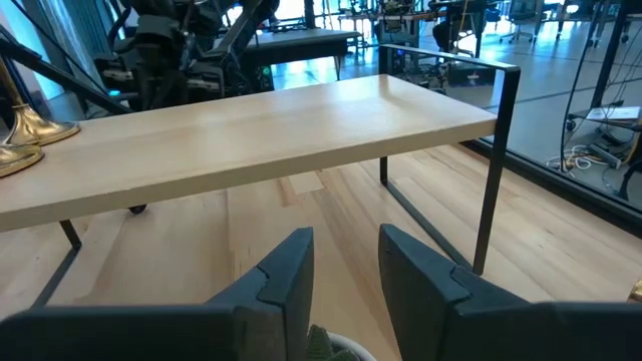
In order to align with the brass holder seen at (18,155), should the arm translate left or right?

Horizontally, the brass holder seen at (18,155) is offset from the gripper to the left.

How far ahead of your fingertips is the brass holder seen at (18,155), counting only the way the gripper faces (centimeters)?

The remaining forward travel before the fingers are even with the brass holder seen at (18,155) is 12.5 cm.

